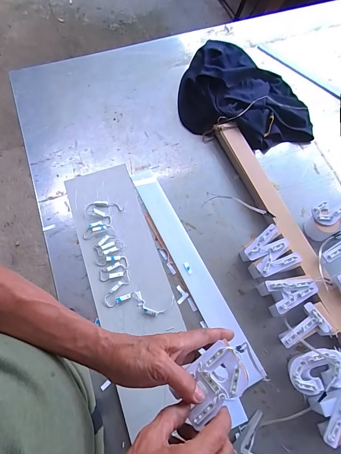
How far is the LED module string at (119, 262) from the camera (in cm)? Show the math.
Edge pixels: (89, 203), (154, 317)
True span ≈ 25.2 cm
Span in the image = √((154 - 89)² + (317 - 203)²) = 131 px
Focal length ≈ 280 px
Distance = focal length · true span / span in the image = 280 · 25.2 / 131 = 53.9 cm
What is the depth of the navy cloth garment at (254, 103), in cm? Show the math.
Edge pixels: (177, 110), (308, 110)
True span ≈ 33.1 cm
Span in the image = 308 - 177 = 131 px
Distance = focal length · true span / span in the image = 280 · 33.1 / 131 = 70.7 cm
